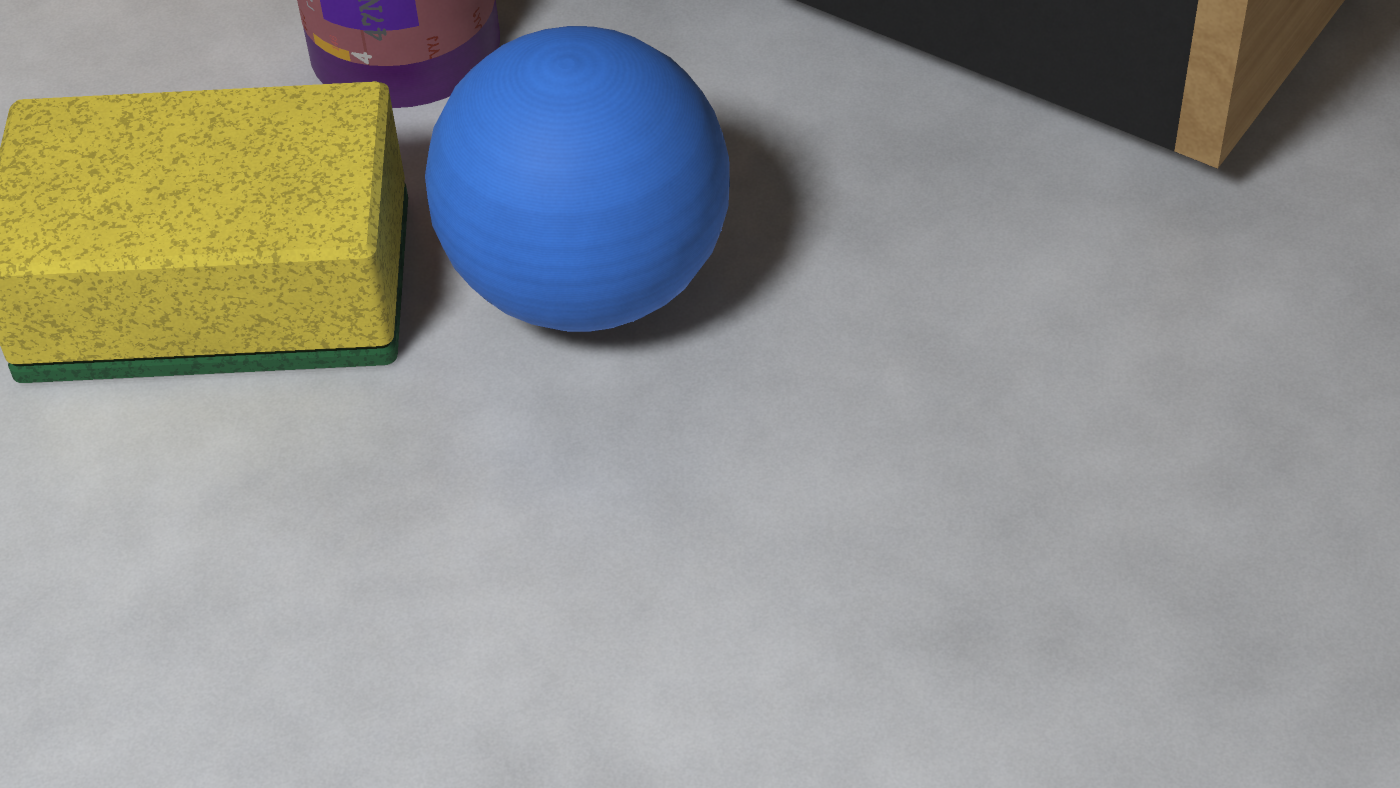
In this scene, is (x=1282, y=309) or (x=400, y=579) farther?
(x=1282, y=309)

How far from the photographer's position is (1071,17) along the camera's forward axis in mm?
587

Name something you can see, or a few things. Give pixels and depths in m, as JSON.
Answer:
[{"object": "ball", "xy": [577, 178], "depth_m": 0.525}]

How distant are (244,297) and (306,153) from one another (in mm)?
39

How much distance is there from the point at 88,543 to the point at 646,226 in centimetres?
14.8

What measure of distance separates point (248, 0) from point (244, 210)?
0.442 ft

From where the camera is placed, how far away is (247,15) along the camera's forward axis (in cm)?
66.2

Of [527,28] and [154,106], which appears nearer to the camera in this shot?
[154,106]

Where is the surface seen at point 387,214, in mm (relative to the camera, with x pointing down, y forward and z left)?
(-43, 568, 76)

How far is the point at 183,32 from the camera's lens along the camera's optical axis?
2.161ft

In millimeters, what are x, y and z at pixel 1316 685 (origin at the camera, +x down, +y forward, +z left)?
(62, 503, -132)

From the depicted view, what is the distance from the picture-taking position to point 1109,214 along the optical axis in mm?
598

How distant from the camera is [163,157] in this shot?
0.566 meters

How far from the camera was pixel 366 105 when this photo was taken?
0.575 metres

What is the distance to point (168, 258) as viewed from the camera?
544 millimetres

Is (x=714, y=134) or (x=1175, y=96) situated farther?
(x=1175, y=96)

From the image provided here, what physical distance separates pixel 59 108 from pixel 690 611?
0.204 metres

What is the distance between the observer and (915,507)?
0.538m
